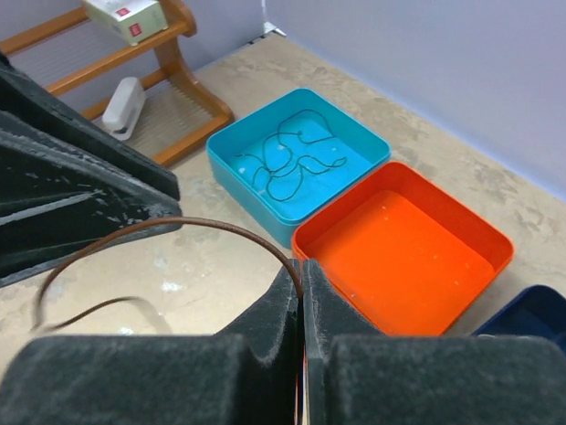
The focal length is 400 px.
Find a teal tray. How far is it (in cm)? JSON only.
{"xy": [367, 137], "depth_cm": 54.1}
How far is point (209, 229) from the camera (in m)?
0.512
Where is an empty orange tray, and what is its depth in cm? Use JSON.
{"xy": [477, 224], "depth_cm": 45.4}
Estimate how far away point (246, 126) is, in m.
0.560
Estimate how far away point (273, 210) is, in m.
0.457
